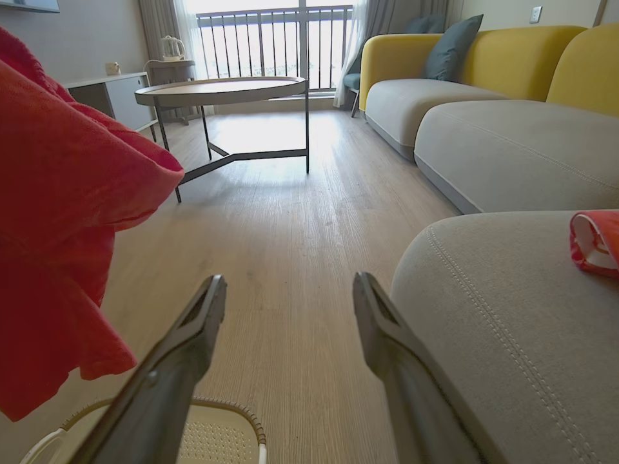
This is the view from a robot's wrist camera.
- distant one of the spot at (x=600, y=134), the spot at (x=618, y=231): spot at (x=600, y=134)
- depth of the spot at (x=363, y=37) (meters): 3.1
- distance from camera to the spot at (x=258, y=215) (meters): 1.3
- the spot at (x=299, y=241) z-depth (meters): 1.1
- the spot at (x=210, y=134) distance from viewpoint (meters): 2.6
